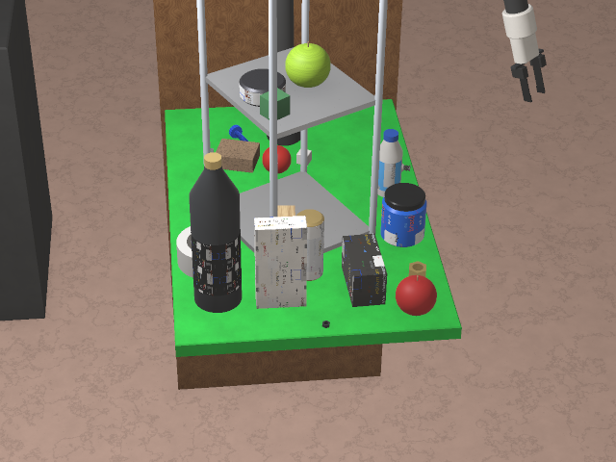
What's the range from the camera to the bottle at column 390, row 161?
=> approx. 2.69m
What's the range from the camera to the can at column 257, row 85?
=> approx. 2.43m
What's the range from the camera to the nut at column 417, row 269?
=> approx. 2.55m
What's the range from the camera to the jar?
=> approx. 2.56m
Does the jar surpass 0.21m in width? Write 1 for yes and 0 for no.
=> 0
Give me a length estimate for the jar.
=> approx. 0.12m
